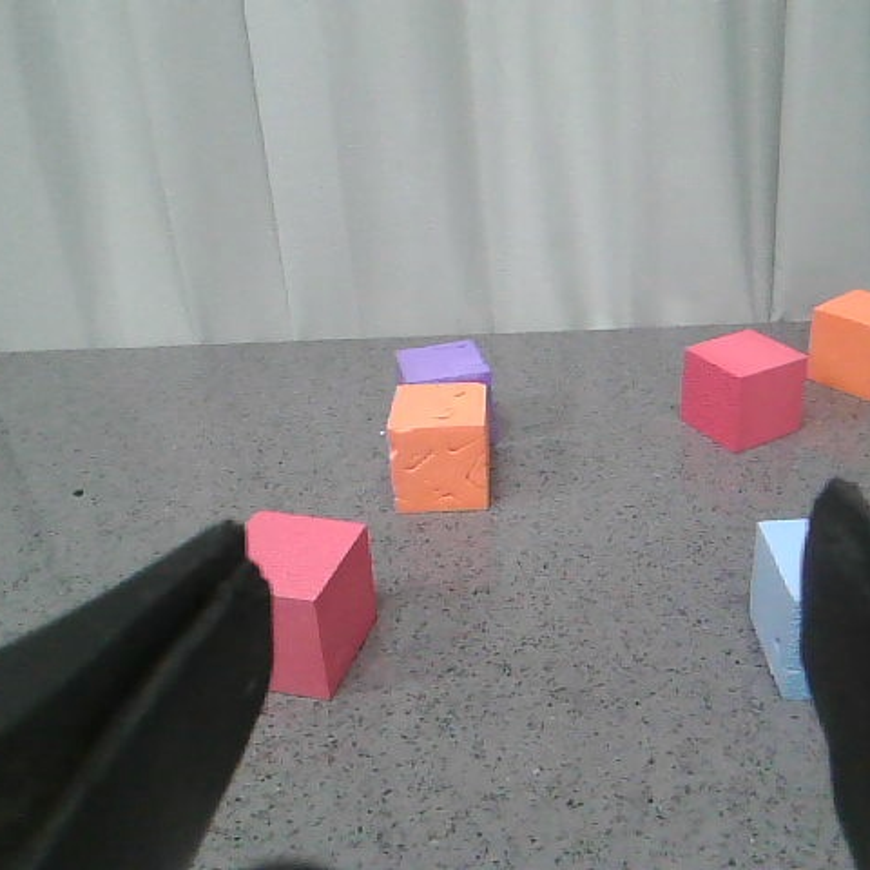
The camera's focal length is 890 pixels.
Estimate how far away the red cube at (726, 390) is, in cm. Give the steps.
True span ≈ 8.5 cm
Edge pixels: (682, 390), (803, 390)
Span in the image = 803 - 682 = 121 px
Distance from the camera = focal length * true span / span in the image = 890 * 8.5 / 121 = 62.5 cm
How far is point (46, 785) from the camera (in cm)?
6.7
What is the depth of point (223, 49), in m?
0.73
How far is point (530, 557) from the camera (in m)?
0.53
